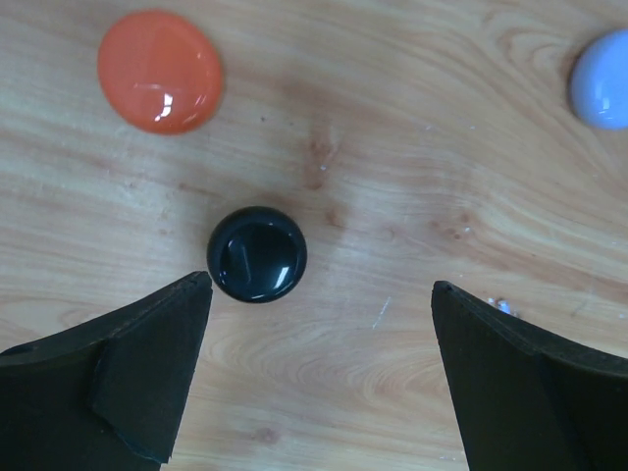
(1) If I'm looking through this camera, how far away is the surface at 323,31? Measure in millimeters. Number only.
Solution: 180
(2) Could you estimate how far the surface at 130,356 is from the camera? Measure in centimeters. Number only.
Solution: 9.2
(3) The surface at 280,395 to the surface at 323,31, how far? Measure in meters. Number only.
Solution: 0.200
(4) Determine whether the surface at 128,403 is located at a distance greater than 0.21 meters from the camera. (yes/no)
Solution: No
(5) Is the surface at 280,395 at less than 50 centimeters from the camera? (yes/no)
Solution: Yes
